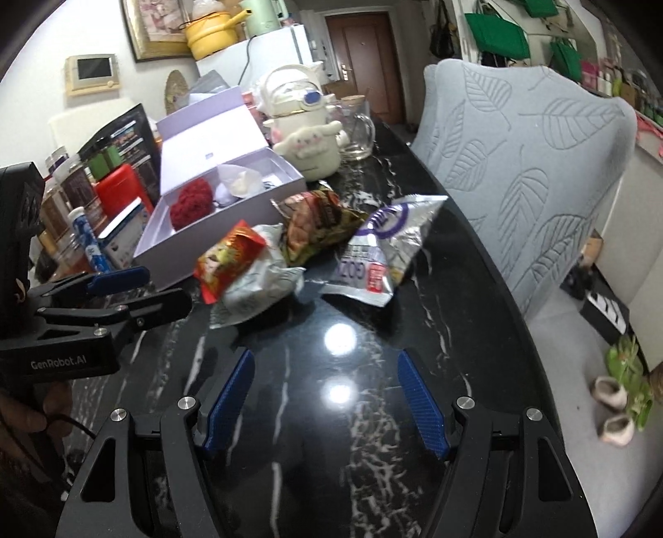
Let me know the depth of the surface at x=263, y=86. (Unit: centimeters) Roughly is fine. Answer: 27 cm
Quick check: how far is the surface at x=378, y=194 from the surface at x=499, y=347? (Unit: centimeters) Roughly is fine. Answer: 24 cm
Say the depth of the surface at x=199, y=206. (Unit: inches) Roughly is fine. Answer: 13 in
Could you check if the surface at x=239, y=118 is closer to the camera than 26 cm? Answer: no
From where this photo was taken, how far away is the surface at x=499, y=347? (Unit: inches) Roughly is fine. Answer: 6 in
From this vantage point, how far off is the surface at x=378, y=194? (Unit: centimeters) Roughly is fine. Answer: 32 cm
